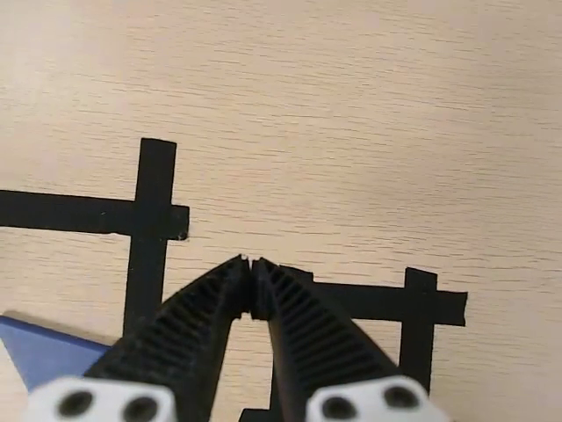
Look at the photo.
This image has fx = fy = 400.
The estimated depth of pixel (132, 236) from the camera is 209 mm.
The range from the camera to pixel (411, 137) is 220 mm.
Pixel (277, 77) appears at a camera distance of 214 mm.
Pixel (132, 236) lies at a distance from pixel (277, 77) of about 114 mm.
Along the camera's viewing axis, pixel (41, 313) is 205 mm out.
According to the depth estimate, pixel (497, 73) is 223 mm from the camera.
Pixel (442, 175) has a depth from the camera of 221 mm.
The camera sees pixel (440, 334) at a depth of 221 mm.
